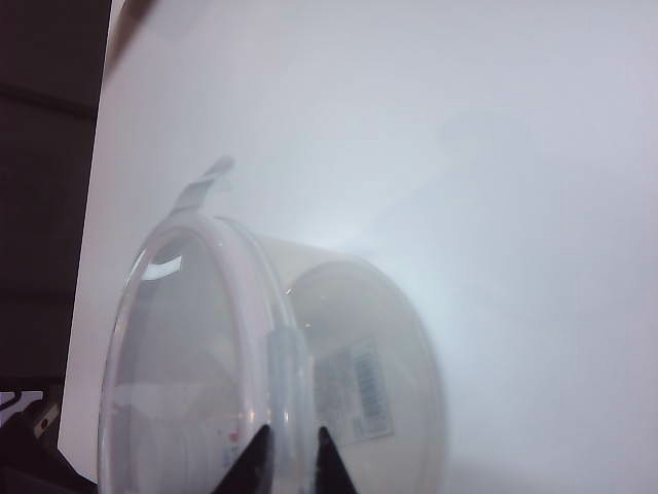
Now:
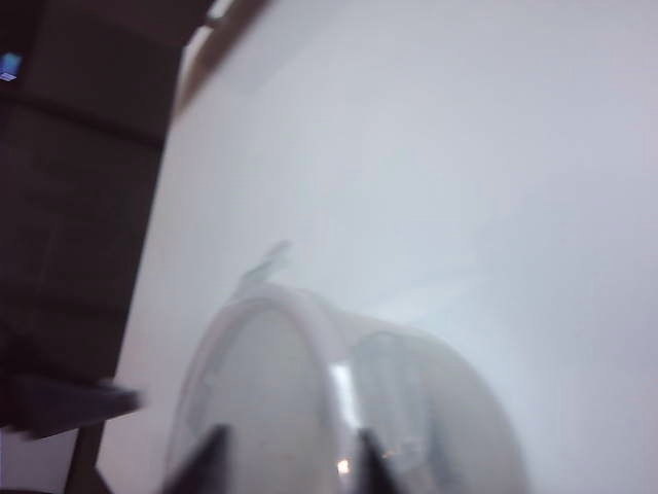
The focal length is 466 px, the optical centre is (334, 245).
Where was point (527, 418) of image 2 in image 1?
[463, 320]
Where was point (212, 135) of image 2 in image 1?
[144, 89]
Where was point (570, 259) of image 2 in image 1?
[498, 158]
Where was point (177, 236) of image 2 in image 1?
[117, 200]
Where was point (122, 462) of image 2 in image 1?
[81, 435]
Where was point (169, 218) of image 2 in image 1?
[107, 183]
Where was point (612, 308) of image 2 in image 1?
[538, 199]
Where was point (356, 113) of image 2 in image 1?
[286, 43]
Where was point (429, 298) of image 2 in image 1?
[366, 221]
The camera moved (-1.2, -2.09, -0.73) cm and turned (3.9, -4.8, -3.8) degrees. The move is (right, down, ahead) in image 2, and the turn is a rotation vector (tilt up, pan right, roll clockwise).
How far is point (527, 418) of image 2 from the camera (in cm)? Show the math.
In image 1: (463, 320)
Lens distortion: small
Corrected for the turn = (463, 320) rotated by (-3.9, 4.8, 3.8) degrees = (502, 366)
Disparity in y = 366 − 418 = -52 px
Pixels from centre = 366 − 245 = 121 px
Depth = (focal length × move down − pixels from centre × move ahead) ÷ disparity = (466 × (-2.09) − 121 × (-0.73)) ÷ (-52) = (-973.94 − (-88.33)) ÷ (-52) = -885.61 ÷ (-52) = 17.0 cm
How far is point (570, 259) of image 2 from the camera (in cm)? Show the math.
In image 1: (498, 158)
Lens distortion: small
Corrected for the turn = (498, 158) rotated by (-3.9, 4.8, 3.8) degrees = (546, 201)
Disparity in y = 201 − 259 = -58 px
Pixels from centre = 201 − 245 = -44 px
Depth = (focal length × move down − pixels from centre × move ahead) ÷ disparity = (466 × (-2.09) − (-44) × (-0.73)) ÷ (-58) = (-973.94 − 32.12) ÷ (-58) = -1006.06 ÷ (-58) = 17.3 cm
